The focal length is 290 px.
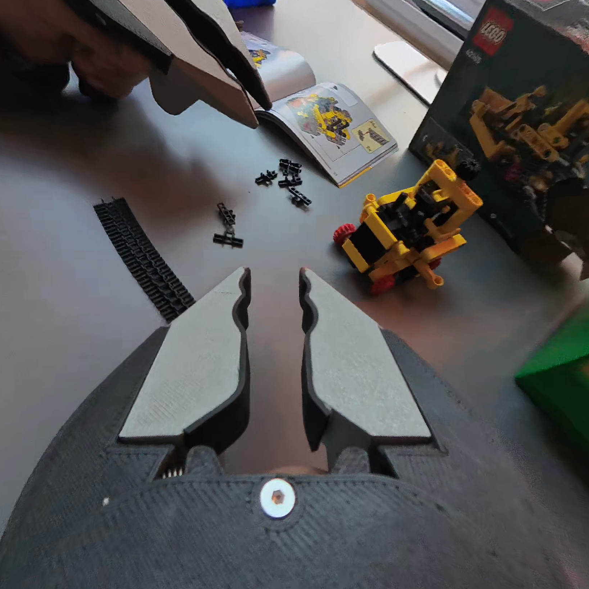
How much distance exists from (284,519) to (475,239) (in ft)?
0.94

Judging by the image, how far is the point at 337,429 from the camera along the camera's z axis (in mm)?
68

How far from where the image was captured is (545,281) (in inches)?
10.35

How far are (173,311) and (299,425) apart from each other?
0.325 feet

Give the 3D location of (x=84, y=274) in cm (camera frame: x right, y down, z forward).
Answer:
(-12.9, -1.2, 16.9)

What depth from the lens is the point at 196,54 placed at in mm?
175

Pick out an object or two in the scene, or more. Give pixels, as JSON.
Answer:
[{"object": "booklet", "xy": [261, 116]}]

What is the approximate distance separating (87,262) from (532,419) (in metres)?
0.30

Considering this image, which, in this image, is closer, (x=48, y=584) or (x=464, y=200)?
(x=48, y=584)

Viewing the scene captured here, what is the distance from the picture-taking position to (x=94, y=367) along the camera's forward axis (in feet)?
0.48

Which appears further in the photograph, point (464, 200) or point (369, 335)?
point (464, 200)

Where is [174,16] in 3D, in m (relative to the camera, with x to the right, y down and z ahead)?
(-0.071, -0.162, 0.168)

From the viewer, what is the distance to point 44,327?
15.1 cm

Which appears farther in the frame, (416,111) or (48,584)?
(416,111)

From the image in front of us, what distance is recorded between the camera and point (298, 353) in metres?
0.18

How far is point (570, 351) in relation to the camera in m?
0.18

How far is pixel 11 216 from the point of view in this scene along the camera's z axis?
175mm

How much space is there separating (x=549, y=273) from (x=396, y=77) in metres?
0.29
